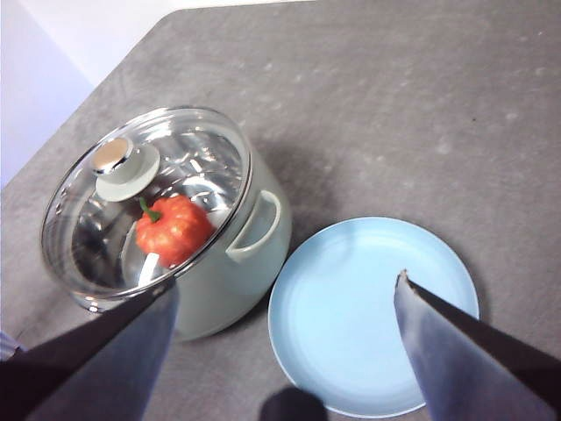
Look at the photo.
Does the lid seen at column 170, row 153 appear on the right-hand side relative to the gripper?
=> No.
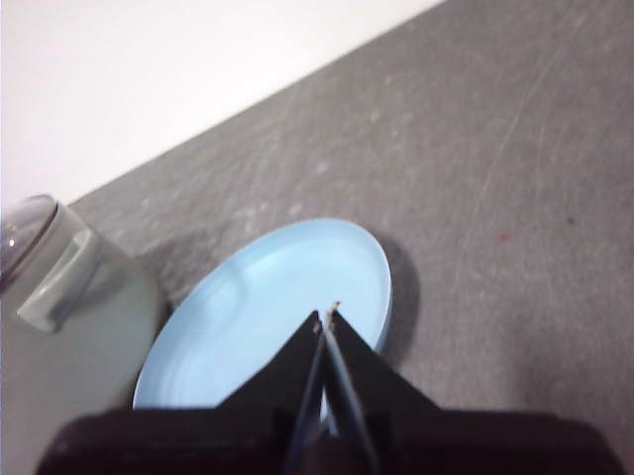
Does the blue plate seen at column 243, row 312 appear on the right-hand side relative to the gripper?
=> No.
